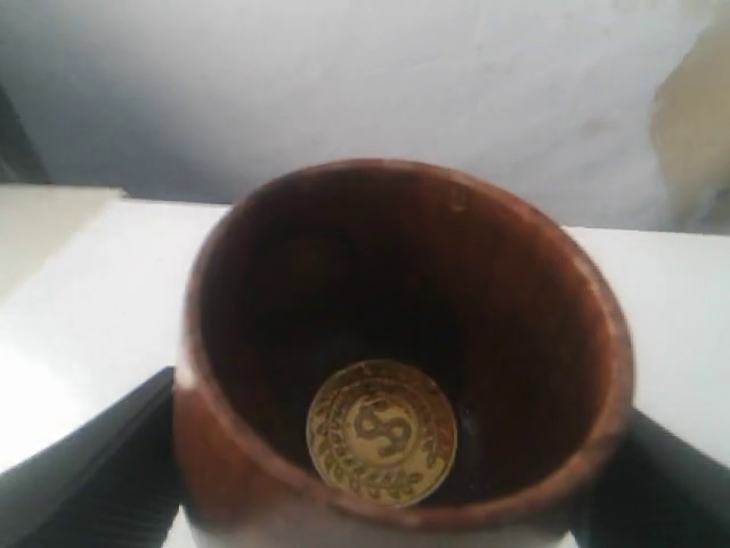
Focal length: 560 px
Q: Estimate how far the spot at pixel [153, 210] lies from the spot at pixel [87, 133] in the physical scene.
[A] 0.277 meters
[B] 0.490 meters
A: A
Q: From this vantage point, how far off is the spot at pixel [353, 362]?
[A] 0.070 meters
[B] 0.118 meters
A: B
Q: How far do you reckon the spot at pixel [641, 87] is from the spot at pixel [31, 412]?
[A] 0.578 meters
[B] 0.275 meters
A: A
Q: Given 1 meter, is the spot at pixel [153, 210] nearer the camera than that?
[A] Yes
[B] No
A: A
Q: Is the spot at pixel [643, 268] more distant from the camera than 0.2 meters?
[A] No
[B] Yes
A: B
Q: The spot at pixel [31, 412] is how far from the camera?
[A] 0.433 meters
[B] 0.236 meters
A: A
